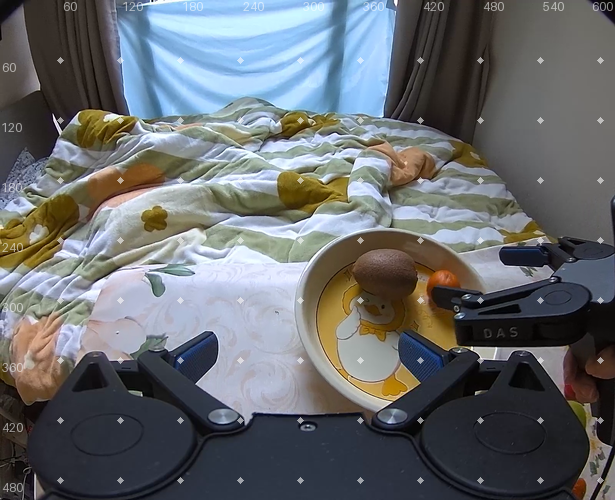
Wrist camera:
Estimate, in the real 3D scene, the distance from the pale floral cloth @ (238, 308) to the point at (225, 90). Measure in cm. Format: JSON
{"answer_cm": 126.1}

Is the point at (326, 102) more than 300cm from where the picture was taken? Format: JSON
{"answer": false}

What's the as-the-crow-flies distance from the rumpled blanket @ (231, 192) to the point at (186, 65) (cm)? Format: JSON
{"answer_cm": 93.7}

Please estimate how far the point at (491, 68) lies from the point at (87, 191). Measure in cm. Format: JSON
{"answer_cm": 154.4}

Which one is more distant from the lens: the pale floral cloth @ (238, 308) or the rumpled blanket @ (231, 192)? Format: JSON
{"answer": "rumpled blanket"}

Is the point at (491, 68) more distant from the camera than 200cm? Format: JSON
{"answer": false}

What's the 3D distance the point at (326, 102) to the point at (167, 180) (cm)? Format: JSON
{"answer_cm": 90.6}

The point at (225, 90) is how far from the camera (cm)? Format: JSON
{"answer_cm": 111.7}

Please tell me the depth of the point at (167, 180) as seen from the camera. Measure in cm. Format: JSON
{"answer_cm": 68.3}

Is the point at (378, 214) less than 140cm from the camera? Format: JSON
{"answer": true}

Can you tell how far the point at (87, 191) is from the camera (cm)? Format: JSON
{"answer_cm": 59.1}

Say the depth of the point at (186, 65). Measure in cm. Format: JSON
{"answer_cm": 98.9}

